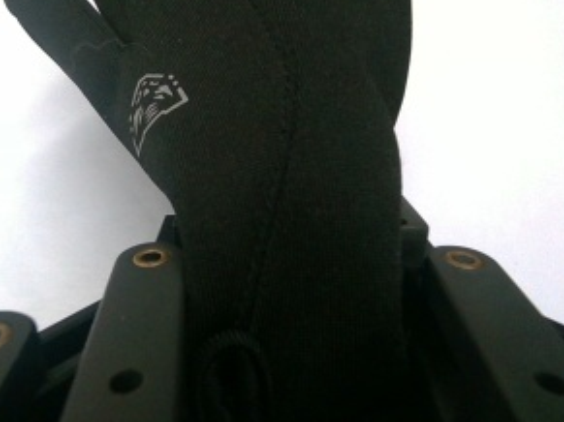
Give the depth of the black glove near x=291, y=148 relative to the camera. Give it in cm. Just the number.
7.3

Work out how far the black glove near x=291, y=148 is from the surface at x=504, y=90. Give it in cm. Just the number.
14.9

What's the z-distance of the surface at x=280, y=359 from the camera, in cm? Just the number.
7.1

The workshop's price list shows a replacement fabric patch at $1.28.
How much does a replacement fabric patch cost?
A replacement fabric patch costs $1.28.

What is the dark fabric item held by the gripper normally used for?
Covering and warming a hand

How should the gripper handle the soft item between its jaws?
Grip it gently, without snagging the stitching

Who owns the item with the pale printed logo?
The photo can't tell us that.

